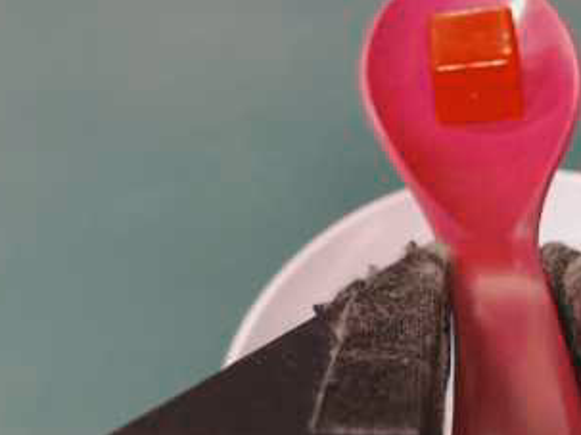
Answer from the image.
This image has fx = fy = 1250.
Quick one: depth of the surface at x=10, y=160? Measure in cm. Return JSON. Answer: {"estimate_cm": 48.7}
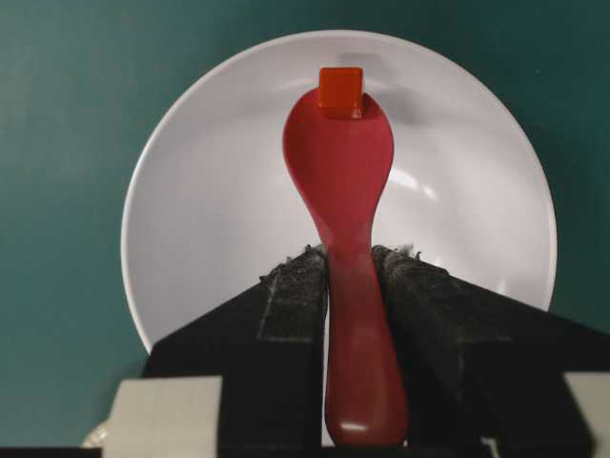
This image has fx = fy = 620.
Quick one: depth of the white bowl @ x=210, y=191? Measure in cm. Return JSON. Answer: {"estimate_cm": 26.0}
